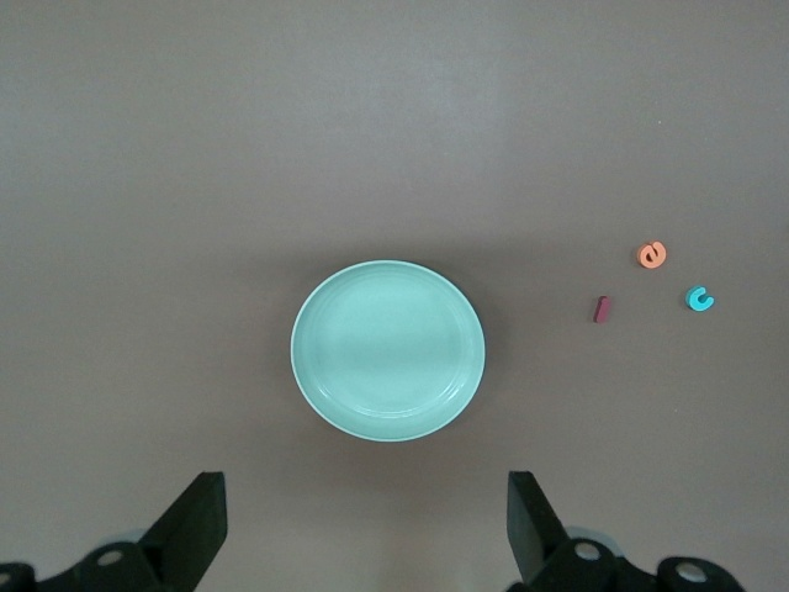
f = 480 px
**Question:** How far off is the green plate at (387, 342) from the hand's fingertips?
(A) 0.339 metres (B) 0.230 metres (C) 0.499 metres (D) 0.156 metres
**Answer:** (A) 0.339 metres

